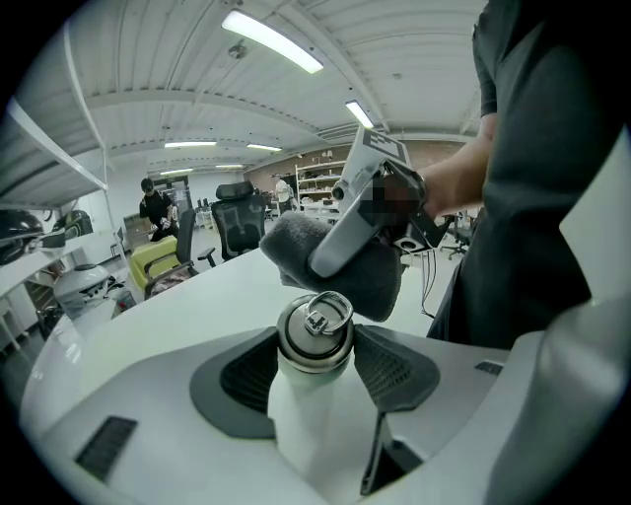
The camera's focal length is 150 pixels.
Q: I need to know which of point <271, 149> and point <387, 356> is farther from the camera.
A: point <271, 149> B: point <387, 356>
A: A
Q: Camera distance of point <414, 350>?
A: 6 centimeters B: 4 centimeters C: 3 centimeters
A: A
Q: What's the distance between point <414, 350> and point <263, 121>?
A: 451 centimeters B: 306 centimeters
A: A
Q: What's the z-distance of point <320, 352> from the camera?
A: 9 centimeters B: 4 centimeters
A: A
Q: distance from camera to point <349, 383>?
A: 9 centimeters B: 15 centimeters
A: B
Q: What's the distance to point <369, 267> from the camera position?
A: 24 centimeters B: 12 centimeters
A: B
